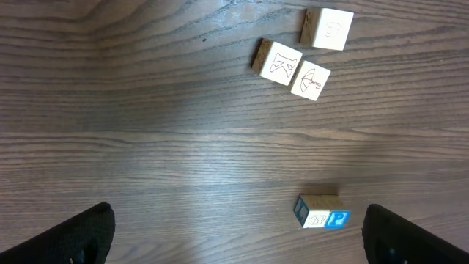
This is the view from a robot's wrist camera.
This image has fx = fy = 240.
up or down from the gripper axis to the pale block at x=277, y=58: up
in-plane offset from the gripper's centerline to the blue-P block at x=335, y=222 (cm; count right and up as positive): (13.2, -17.0)
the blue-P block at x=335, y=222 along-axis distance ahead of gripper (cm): 15.6
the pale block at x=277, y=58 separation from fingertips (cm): 14.5
